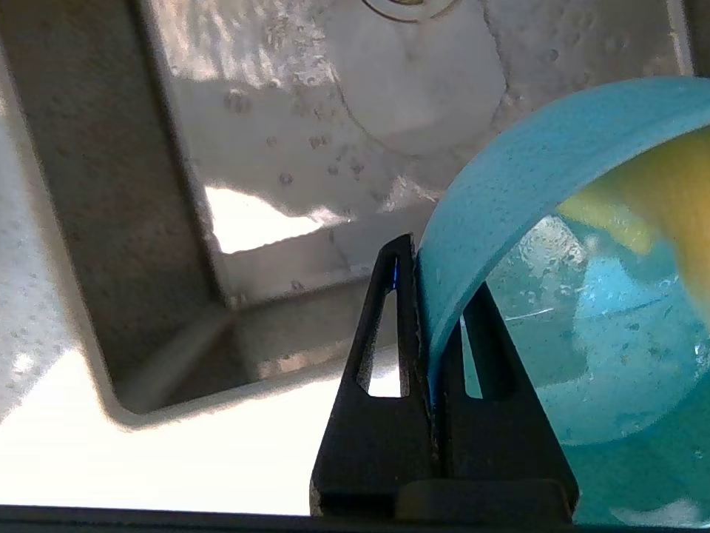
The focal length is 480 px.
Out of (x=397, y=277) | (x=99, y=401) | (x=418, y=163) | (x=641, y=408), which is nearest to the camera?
(x=397, y=277)

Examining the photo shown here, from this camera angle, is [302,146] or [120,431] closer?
[120,431]

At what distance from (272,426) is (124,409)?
69 millimetres

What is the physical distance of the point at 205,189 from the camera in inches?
16.87

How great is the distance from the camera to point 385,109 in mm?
440

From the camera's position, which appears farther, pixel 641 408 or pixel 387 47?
pixel 387 47

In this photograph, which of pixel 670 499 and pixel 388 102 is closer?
pixel 670 499

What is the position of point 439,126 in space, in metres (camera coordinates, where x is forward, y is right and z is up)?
(0.446, 0.080, 0.130)

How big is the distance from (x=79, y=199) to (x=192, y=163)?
0.594 ft

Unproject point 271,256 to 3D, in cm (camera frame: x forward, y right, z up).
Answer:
(43.7, -7.5, 0.9)

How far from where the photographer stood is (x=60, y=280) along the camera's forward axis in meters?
0.215

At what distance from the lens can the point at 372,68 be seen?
0.437 m

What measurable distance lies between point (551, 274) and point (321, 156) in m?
0.320

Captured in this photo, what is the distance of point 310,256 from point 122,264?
0.187 m

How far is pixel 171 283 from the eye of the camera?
0.340m

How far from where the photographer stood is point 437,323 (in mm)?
92

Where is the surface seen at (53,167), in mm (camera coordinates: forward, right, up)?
(238, -147, 48)

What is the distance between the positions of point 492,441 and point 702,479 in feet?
0.329

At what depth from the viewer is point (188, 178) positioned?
0.425 metres

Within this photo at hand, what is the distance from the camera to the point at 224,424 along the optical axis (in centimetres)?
22.5

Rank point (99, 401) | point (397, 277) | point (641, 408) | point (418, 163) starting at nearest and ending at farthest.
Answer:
point (397, 277)
point (641, 408)
point (99, 401)
point (418, 163)

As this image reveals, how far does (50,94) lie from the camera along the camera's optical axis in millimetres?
252

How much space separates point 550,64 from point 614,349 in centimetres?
38.5
